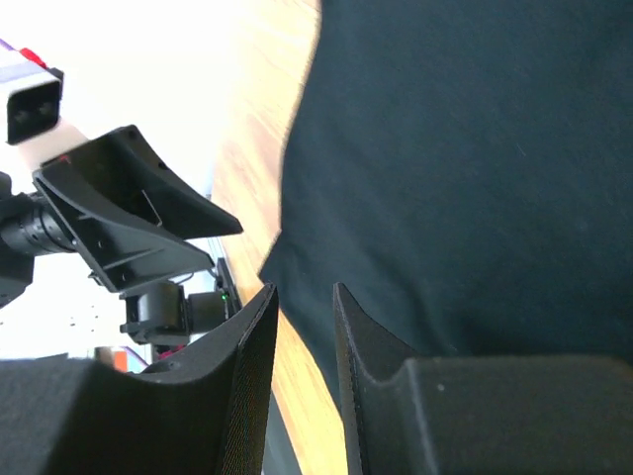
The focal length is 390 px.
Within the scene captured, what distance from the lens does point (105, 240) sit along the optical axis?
26.9 centimetres

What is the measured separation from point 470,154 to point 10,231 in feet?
1.089

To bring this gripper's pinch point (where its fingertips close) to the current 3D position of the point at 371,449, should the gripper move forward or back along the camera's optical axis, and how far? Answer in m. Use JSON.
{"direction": "back", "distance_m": 0.088}

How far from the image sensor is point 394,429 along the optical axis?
0.046m

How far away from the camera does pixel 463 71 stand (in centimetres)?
16.2

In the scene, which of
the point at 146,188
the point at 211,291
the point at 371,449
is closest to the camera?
the point at 371,449

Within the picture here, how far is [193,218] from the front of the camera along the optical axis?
312 millimetres

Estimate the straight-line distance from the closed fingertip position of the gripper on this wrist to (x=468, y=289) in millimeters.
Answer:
69

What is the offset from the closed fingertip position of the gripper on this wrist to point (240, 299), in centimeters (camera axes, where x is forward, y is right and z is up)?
(39.2, -10.2, -6.2)

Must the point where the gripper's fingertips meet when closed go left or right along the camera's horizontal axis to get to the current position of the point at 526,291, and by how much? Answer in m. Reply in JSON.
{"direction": "right", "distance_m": 0.081}

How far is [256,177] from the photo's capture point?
422mm

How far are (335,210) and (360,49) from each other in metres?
0.098

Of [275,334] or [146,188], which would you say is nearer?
[275,334]

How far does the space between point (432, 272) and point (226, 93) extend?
17.40 inches

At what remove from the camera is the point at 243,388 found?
3.32 inches

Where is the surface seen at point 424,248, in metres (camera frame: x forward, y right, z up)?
(0.184, 0.050, -0.004)

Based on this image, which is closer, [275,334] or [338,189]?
[275,334]

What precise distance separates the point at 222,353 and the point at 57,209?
0.749 feet

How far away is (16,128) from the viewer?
0.242m

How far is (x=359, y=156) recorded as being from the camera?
234 mm

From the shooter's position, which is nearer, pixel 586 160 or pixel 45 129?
pixel 586 160

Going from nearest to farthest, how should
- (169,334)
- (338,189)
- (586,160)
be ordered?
(586,160) < (338,189) < (169,334)

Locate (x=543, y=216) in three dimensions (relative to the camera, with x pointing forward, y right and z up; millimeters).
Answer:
(135, 78, 8)

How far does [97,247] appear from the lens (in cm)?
26.8

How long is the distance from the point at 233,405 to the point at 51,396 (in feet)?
0.158

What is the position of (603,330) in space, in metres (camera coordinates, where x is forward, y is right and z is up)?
(0.119, 0.088, -0.028)

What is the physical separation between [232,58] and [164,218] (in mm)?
269
